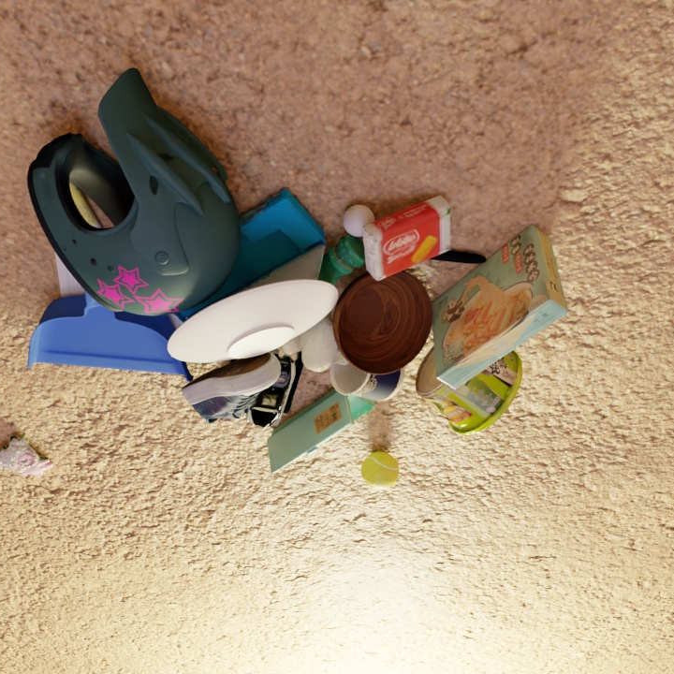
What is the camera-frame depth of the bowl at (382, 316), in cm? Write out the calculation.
Edge pixels: (369, 274), (369, 373)
True span across the view: about 13.7 cm
Span in the image = 373 - 274 = 99 px
Focal length: about 860 px
Depth = focal length * true span / span in the image = 860 * 13.7 / 99 = 119.0 cm
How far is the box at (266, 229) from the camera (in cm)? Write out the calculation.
Edge pixels: (286, 190), (181, 360)
True span across the view: about 26.1 cm
Span in the image = sqrt((286 - 181)^2 + (360 - 190)^2) = 200 px
Depth = focal length * true span / span in the image = 860 * 26.1 / 200 = 112.2 cm
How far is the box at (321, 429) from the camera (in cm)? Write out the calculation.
Edge pixels: (270, 470), (372, 403)
True span across the view: about 19.6 cm
Span in the image = sqrt((372 - 270)^2 + (470 - 403)^2) = 122 px
Depth = focal length * true span / span in the image = 860 * 19.6 / 122 = 138.2 cm
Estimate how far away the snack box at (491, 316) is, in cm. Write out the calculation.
Edge pixels: (433, 349), (556, 264)
True span across the view: about 19.7 cm
Span in the image = sqrt((556 - 433)^2 + (349 - 264)^2) = 150 px
Depth = focal length * true span / span in the image = 860 * 19.7 / 150 = 112.9 cm
